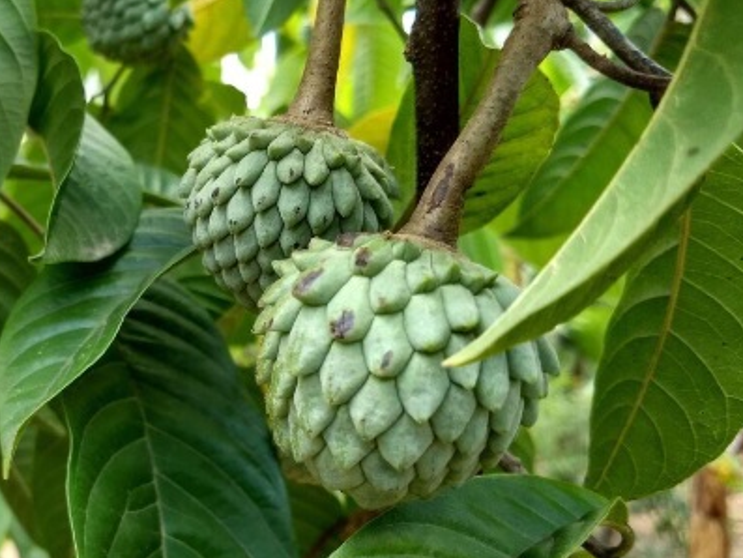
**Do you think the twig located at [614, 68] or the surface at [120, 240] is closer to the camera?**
twig located at [614, 68]

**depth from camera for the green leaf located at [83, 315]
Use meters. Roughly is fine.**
0.69

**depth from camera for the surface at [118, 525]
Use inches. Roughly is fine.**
26

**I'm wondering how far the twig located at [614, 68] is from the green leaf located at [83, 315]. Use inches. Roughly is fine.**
8

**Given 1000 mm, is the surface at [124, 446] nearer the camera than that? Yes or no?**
yes

